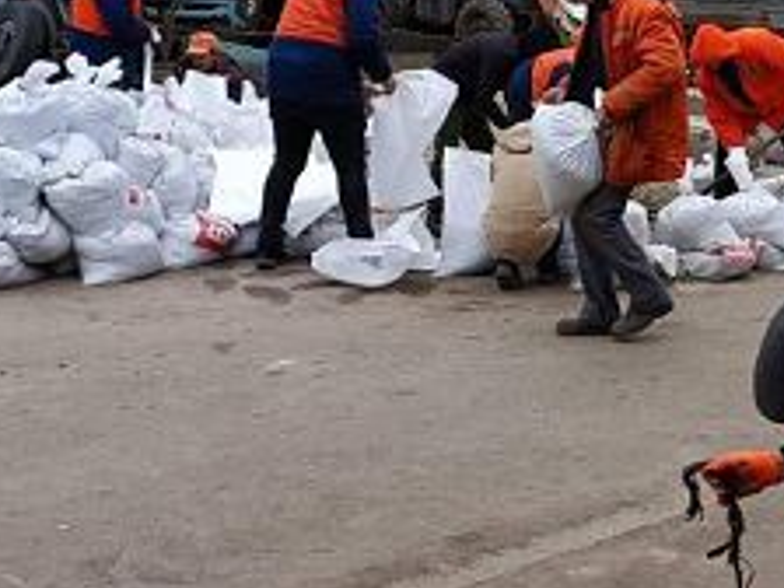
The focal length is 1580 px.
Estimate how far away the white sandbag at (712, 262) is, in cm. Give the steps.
Endpoints: (678, 266), (757, 260)
Real size: about 35.6 cm
Size in the image = sqrt((757 - 678)^2 + (266 - 260)^2) = 79 px
Depth = focal length * real size / size in the image = 1580 * 35.6 / 79 = 712.0 cm
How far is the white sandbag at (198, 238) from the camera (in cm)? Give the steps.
Endpoints: (159, 238), (237, 238)
Real size: about 34.4 cm
Size in the image = 237 - 159 = 78 px
Depth = focal length * real size / size in the image = 1580 * 34.4 / 78 = 696.8 cm
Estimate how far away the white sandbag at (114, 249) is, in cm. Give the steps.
Endpoints: (78, 268), (161, 244)
Real size: about 36.7 cm
Size in the image = sqrt((161 - 78)^2 + (268 - 244)^2) = 86 px
Depth = focal length * real size / size in the image = 1580 * 36.7 / 86 = 674.3 cm
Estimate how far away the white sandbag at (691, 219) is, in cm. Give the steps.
Endpoints: (652, 238), (740, 238)
Real size: about 39.7 cm
Size in the image = 740 - 652 = 88 px
Depth = focal length * real size / size in the image = 1580 * 39.7 / 88 = 712.8 cm
